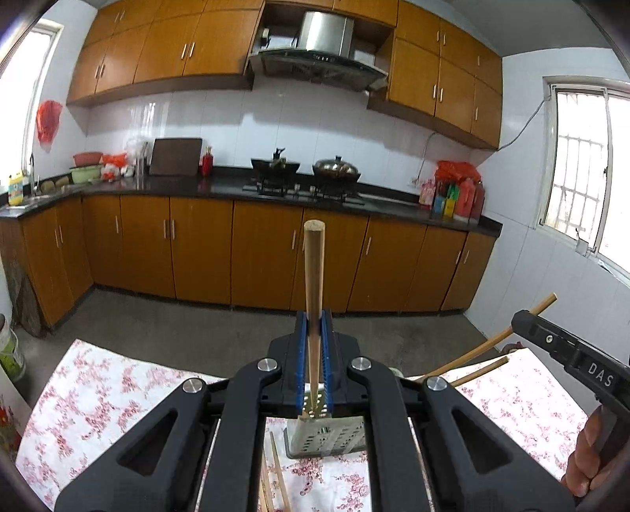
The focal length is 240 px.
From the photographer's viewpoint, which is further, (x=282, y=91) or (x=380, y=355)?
(x=282, y=91)

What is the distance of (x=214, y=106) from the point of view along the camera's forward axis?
1.438 meters

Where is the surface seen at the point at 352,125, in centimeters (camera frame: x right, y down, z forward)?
(28.9, -98.7, 163.4)

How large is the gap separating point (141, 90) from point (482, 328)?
128.50 inches

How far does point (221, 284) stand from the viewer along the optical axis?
1.388 m

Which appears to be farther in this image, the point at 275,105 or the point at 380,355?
the point at 275,105

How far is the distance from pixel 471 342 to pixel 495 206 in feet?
3.624

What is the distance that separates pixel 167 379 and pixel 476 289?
2132 mm

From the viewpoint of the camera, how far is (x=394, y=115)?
1606 millimetres

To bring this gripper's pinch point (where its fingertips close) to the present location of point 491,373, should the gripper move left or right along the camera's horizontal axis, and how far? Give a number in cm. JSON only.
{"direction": "right", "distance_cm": 44.0}

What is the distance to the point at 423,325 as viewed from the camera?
163.8 centimetres

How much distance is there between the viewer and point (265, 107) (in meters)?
1.502

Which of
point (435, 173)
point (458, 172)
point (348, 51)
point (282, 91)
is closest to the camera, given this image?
point (348, 51)

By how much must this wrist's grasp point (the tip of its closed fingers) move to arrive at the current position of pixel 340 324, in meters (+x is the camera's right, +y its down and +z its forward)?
(0.171, 0.414, 1.412)

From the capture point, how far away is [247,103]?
4.825 feet

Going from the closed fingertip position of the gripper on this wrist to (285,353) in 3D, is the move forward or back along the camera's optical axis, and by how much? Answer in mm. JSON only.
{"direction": "back", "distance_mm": 46}

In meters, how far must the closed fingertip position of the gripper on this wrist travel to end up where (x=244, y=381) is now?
0.067

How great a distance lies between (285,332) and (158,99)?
199.3 cm

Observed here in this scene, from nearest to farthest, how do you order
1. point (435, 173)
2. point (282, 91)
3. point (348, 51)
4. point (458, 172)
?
point (348, 51) → point (282, 91) → point (458, 172) → point (435, 173)

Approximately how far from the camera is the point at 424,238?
1.442m

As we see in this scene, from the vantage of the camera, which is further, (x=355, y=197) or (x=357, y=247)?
(x=355, y=197)

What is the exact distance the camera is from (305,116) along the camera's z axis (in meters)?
1.568

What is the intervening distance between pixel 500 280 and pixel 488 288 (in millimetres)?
139

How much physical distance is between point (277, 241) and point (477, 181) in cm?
167.8

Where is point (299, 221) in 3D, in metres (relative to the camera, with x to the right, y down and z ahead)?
(-0.078, -0.188, 1.298)

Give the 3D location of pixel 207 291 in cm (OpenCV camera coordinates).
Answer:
(-66.0, 22.0, 139.4)

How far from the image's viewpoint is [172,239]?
48.23 inches
